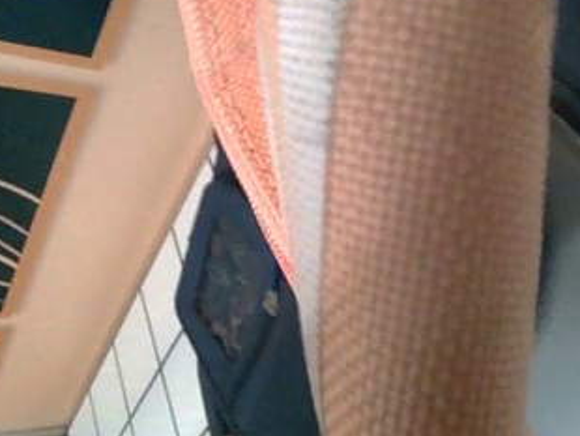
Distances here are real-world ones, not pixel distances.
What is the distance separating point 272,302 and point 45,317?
47.9cm

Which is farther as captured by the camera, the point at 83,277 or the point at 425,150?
the point at 83,277

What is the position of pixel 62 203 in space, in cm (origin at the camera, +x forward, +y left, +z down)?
(74.7, 21.4, -1.5)

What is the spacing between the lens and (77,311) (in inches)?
34.59

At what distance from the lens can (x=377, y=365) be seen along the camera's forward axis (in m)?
0.061

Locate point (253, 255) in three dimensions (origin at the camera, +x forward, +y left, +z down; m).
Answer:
(0.496, 0.023, 0.024)

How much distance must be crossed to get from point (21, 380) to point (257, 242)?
579mm

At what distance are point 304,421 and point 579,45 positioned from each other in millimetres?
263

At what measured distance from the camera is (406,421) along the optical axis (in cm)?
6.0

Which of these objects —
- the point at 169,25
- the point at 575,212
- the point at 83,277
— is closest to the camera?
the point at 575,212

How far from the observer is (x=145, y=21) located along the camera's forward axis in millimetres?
617

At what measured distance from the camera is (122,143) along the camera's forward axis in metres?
0.708

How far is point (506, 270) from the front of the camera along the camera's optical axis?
58mm

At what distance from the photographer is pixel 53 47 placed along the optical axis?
61.5 centimetres

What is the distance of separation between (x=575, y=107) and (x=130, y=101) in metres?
0.473

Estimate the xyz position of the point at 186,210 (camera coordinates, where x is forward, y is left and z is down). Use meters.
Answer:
(0.735, 0.097, -0.007)

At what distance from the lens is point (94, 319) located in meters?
0.898

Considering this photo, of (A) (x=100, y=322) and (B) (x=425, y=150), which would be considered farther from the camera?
(A) (x=100, y=322)

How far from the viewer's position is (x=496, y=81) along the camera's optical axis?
0.181 feet

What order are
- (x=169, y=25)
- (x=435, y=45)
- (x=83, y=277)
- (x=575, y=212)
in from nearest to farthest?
(x=435, y=45)
(x=575, y=212)
(x=169, y=25)
(x=83, y=277)

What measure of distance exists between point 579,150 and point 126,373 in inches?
25.96

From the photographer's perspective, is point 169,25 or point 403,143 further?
point 169,25
